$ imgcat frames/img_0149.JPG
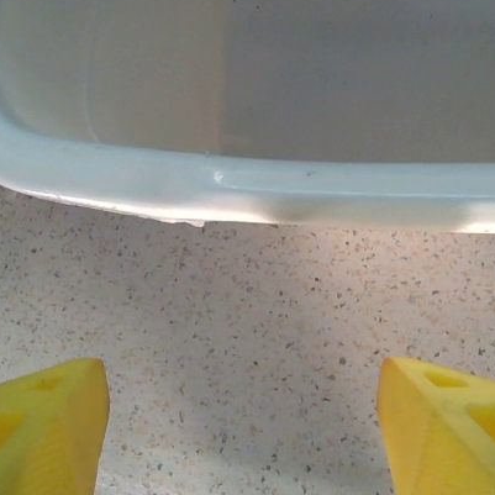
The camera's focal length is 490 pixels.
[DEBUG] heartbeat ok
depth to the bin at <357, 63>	28 centimeters
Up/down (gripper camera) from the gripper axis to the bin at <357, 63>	up
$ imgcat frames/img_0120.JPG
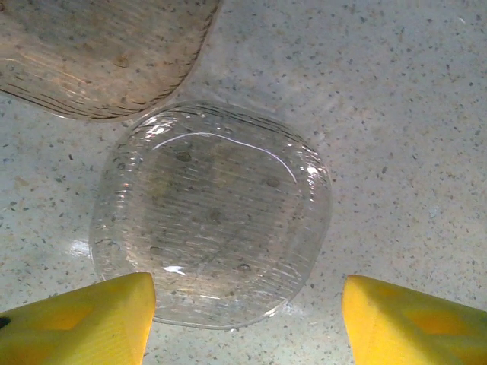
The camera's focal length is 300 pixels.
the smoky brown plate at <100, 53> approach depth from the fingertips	11 centimeters
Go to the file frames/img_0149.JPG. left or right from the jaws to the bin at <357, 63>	right
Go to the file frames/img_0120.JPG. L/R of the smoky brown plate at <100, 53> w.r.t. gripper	left
